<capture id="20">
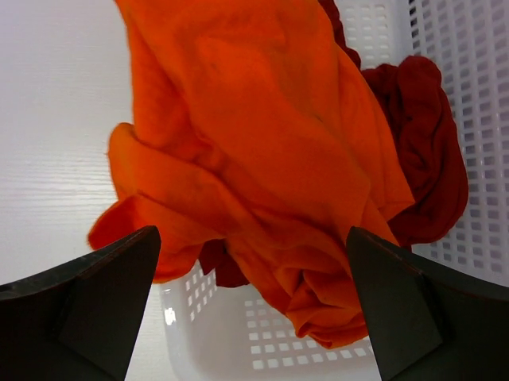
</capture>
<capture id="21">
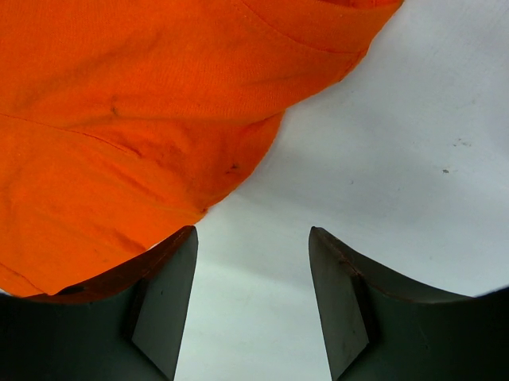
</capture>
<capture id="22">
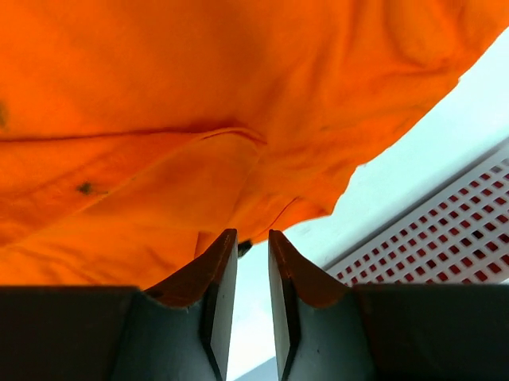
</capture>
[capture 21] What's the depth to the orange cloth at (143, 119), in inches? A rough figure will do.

6

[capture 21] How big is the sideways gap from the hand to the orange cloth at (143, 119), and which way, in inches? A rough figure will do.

left 2

